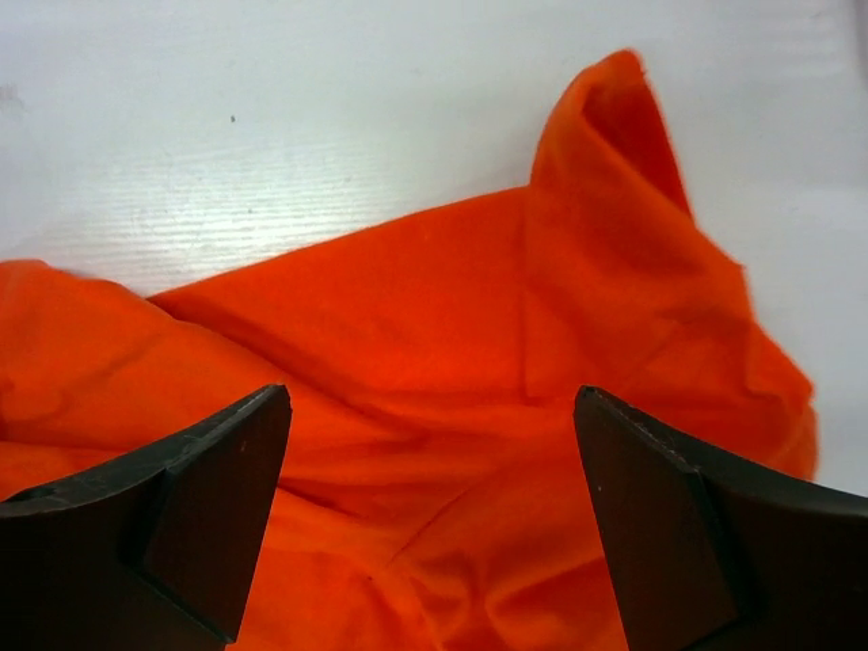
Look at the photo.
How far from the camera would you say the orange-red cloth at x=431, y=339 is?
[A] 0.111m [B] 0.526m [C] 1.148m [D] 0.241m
[D] 0.241m
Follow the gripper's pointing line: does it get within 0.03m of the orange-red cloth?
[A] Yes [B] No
[B] No
